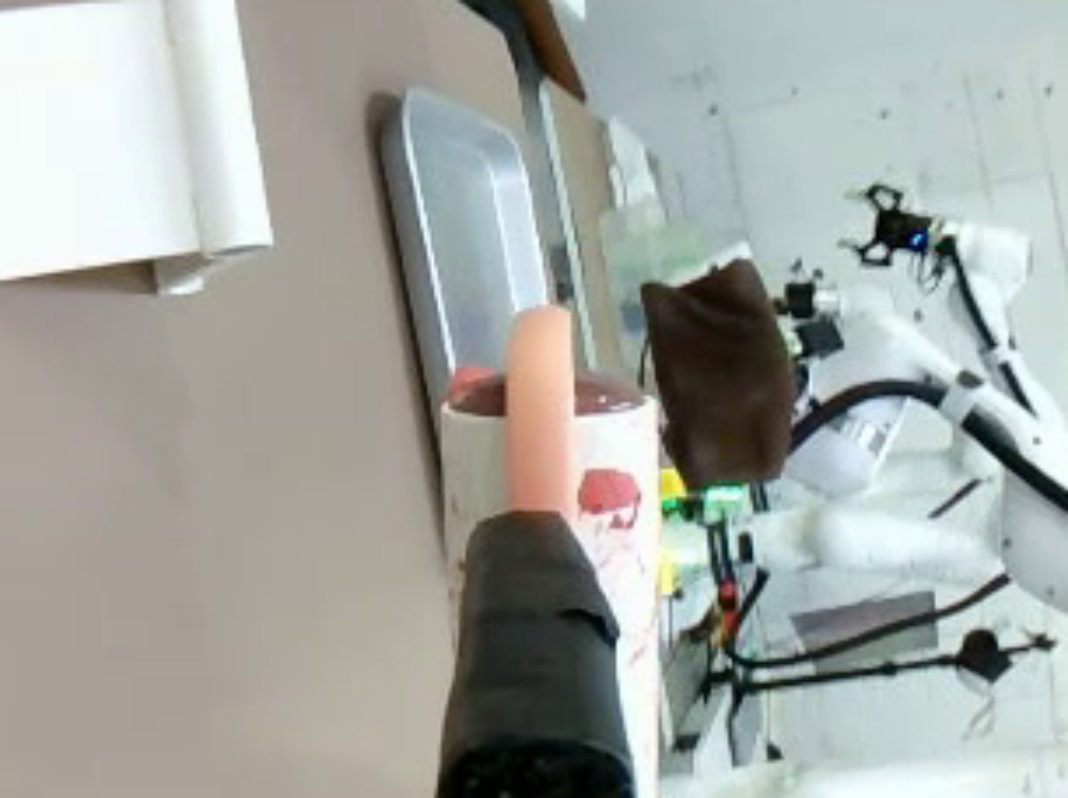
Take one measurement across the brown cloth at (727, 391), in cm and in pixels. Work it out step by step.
Actual size ≈ 15.2 cm
Edge pixels: (706, 273), (743, 480)
Apparent size = √((743 − 706)² + (480 − 273)²) = 210 px
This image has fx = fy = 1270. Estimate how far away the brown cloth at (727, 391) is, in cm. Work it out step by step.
Distance = focal length × actual size ÷ apparent size = 1270 × 15.2 ÷ 210 = 91.9 cm
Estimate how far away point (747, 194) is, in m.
3.648
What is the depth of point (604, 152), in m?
2.450
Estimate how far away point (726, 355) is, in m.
0.888
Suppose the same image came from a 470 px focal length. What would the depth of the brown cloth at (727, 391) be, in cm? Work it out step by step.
Distance = focal length × actual size ÷ apparent size = 470 × 15.2 ÷ 210 = 34.0 cm
